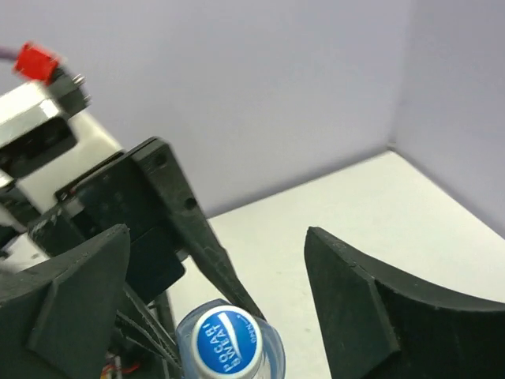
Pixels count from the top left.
whats the distance to the whitish-blue cap near (226, 343) from the gripper fingers
Answer in mm.
approximately 46 mm
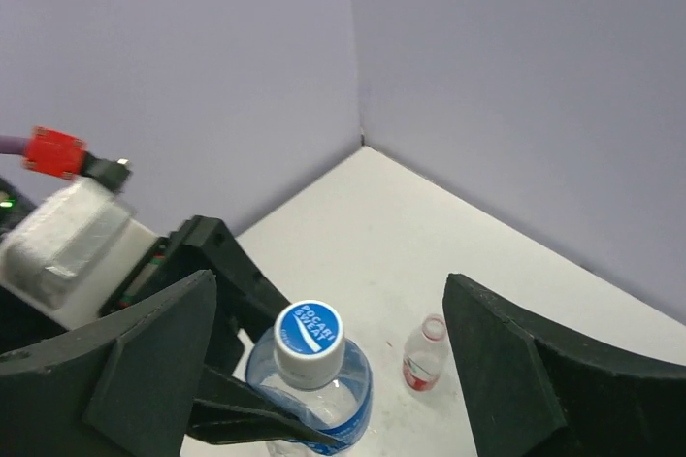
whats the distance to the blue label near (310, 326) from the gripper fingers
Answer in mm.
approximately 45 mm
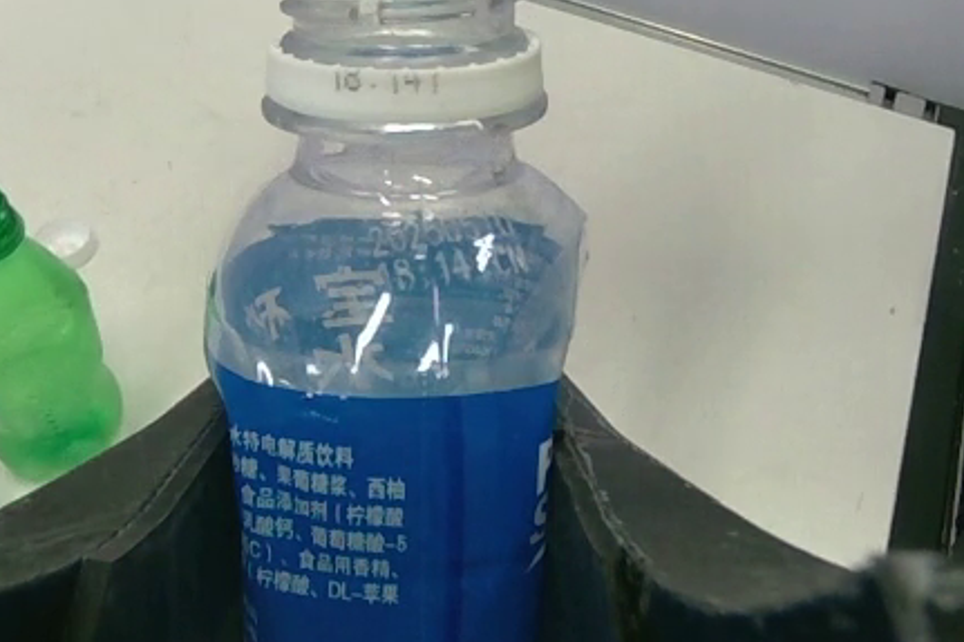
whats the distance to the blue bottle near (397, 274) from the gripper fingers
Answer in mm.
approximately 51 mm
